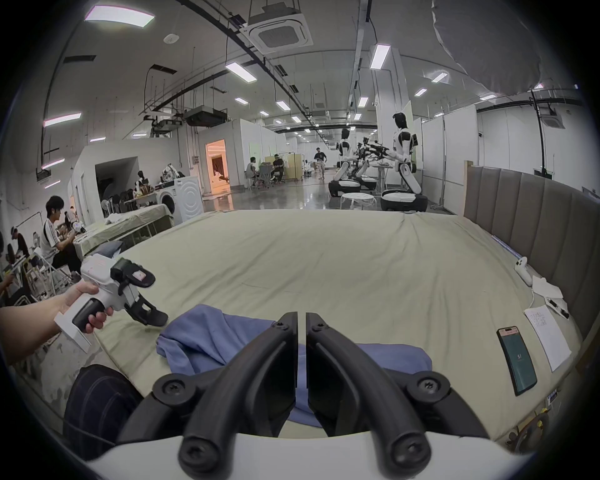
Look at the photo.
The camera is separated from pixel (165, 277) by 18.4 inches.
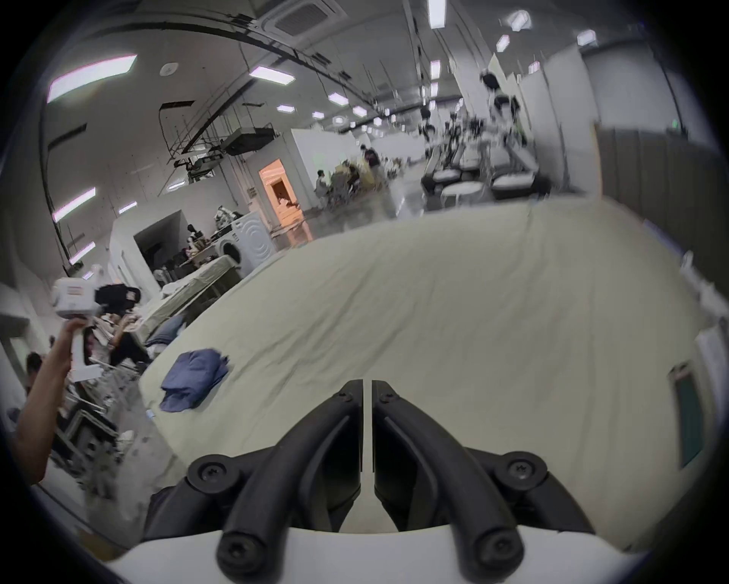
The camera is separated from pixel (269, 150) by 242.5 inches.
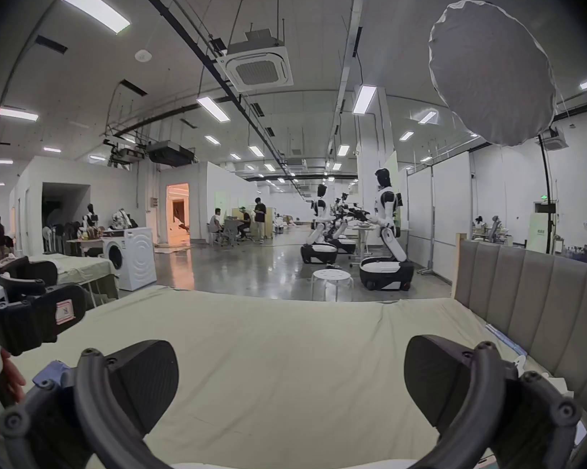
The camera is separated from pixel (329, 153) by 313.5 inches.
